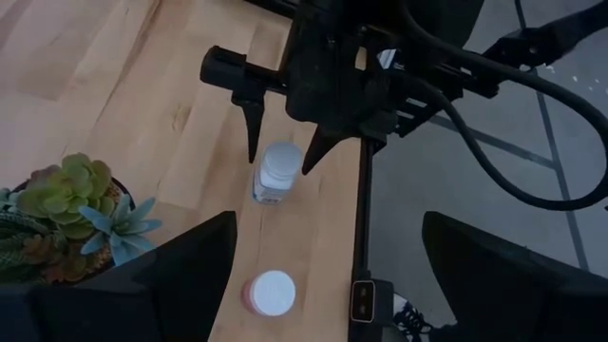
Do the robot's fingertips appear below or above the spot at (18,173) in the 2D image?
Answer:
below
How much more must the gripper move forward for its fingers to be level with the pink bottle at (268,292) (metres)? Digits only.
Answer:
0.123
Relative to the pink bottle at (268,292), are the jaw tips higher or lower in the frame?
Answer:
higher
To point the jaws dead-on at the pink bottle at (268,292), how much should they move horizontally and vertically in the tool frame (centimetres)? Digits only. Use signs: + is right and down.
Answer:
[-4.4, 13.5]
